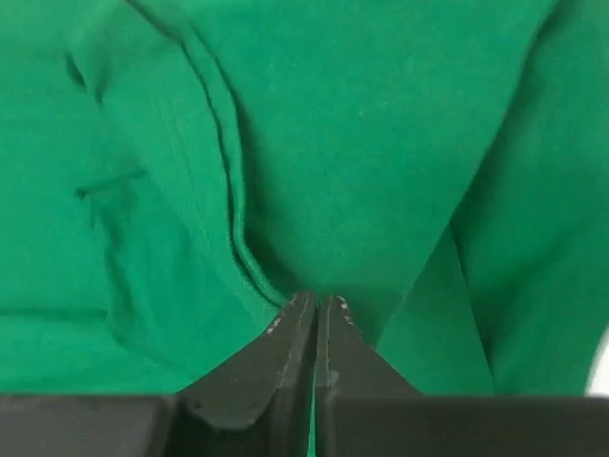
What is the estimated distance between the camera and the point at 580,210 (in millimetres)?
195

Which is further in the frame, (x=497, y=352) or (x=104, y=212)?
(x=104, y=212)

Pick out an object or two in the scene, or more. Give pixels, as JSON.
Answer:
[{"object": "fabric", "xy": [354, 147]}]

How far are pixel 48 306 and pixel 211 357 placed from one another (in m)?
0.100

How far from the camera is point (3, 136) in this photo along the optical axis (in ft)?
0.928

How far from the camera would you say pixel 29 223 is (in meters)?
0.292

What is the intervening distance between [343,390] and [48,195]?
0.806 ft

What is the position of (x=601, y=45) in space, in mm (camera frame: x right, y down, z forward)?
(102, -63, 180)

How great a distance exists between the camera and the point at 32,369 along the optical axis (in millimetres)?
312

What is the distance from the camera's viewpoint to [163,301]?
0.902 ft

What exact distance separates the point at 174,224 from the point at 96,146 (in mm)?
53

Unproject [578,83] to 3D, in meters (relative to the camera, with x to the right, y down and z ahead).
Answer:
(0.097, -0.052, 0.185)

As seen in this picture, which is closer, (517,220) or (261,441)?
(261,441)

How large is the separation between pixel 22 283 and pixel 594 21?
0.989 ft

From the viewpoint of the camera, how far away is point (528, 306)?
213mm

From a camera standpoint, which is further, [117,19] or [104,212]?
[104,212]

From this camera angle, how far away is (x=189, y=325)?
27.5cm

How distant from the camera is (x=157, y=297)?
275 millimetres
